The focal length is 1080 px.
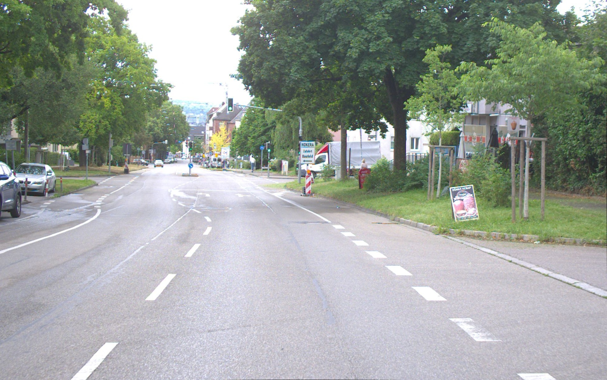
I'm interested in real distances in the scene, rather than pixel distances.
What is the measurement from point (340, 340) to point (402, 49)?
108 feet

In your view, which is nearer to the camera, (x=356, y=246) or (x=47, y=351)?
(x=47, y=351)

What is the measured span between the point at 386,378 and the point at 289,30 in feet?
130

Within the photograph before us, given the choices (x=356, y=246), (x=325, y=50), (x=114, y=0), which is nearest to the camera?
(x=356, y=246)

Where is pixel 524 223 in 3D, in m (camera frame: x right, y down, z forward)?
(4.96, 0.83, 24.06)

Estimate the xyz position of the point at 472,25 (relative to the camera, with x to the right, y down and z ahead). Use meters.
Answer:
(6.77, -6.32, 42.88)

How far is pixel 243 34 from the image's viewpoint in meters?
43.5

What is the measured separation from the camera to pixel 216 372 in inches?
327

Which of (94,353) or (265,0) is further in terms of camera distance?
(265,0)

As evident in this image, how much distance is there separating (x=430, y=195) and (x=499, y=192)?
29.4ft

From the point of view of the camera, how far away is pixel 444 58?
35443 millimetres

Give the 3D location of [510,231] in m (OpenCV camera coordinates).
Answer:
(4.41, 0.94, 22.83)

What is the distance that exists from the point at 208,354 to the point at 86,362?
41.2 inches

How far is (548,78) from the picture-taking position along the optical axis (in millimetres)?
23431

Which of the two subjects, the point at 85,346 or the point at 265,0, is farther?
the point at 265,0

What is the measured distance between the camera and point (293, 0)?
140 feet

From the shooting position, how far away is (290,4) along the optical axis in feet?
140

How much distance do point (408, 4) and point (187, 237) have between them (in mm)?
20437

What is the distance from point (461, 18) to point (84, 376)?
128ft

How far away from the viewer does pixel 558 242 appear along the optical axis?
69.6 ft

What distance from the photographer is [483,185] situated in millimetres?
30937

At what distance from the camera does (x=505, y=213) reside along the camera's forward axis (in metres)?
26.6

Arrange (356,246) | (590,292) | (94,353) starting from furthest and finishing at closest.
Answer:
(356,246) > (590,292) > (94,353)
